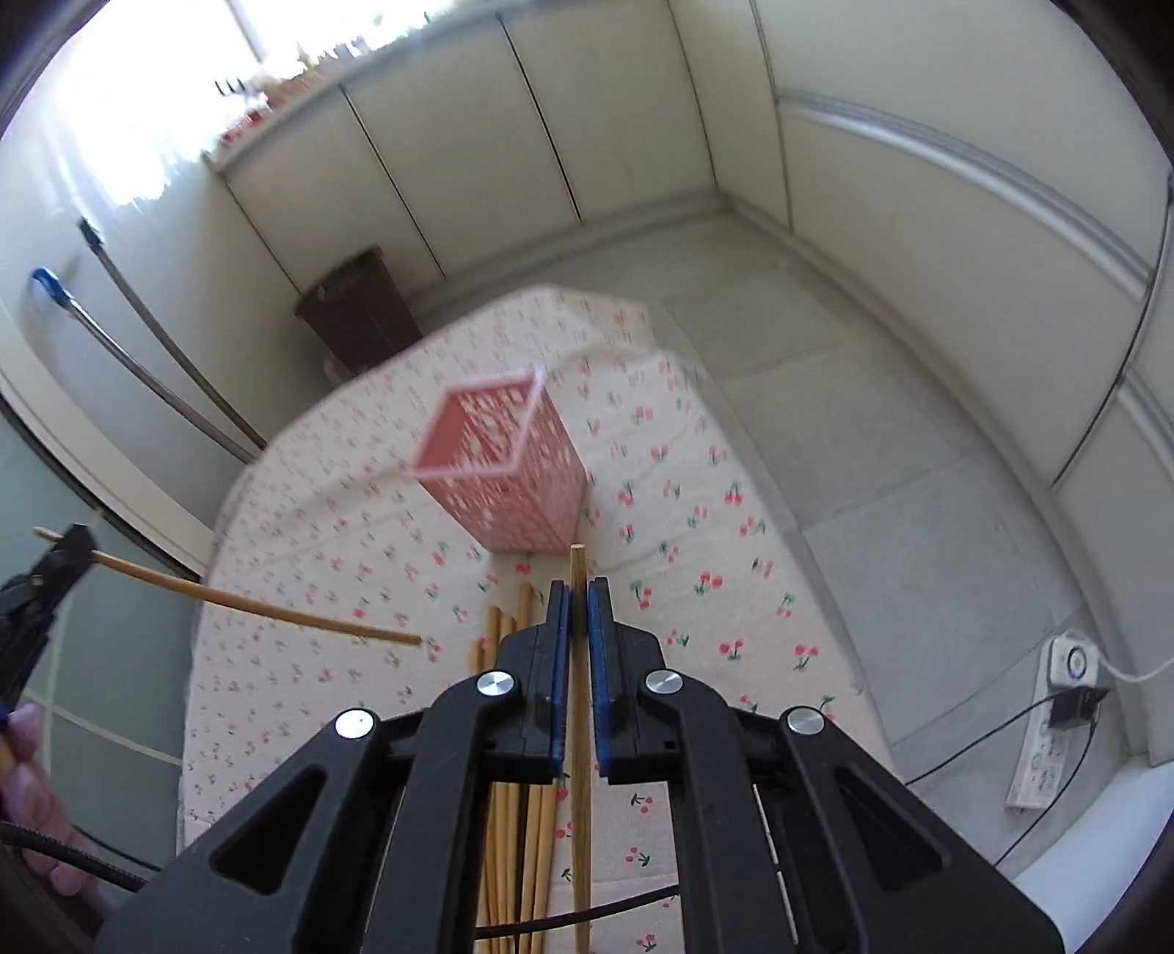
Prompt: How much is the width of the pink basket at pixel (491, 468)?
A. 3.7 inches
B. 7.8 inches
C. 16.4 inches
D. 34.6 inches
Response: A.

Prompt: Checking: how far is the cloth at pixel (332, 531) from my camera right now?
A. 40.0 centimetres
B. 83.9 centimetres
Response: A.

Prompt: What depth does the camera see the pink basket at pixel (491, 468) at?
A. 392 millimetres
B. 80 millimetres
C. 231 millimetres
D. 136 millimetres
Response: C.

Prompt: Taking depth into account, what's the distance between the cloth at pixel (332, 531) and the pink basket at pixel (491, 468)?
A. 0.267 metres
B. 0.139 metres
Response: A.

